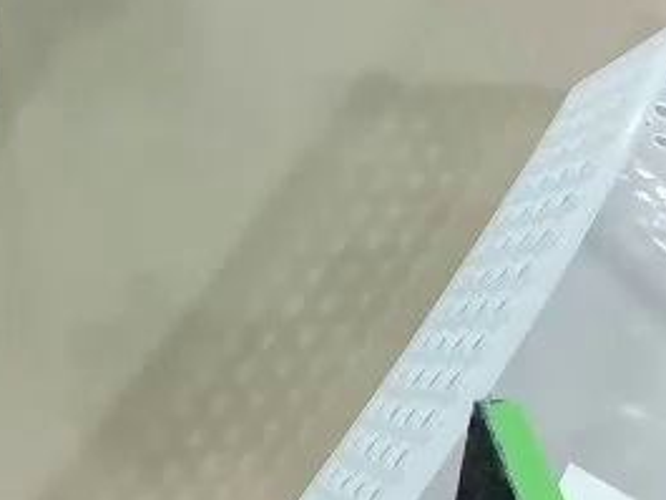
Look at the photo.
How far back from the lens is the spot at column 38, row 430 (centimetres)? No need to be exact. Answer in a sentence.
=> The camera is 25 centimeters from the spot at column 38, row 430.
Camera-to-spot at column 295, row 129 range (centimetres)? No need to be exact. Tell me briefly.
=> The depth is 28 centimeters.
Can you estimate how far the spot at column 149, row 270 is from the spot at column 64, row 54 (centimetres)? No need to be exact. Tell me briefly.
=> Roughly 7 centimeters in a straight line.
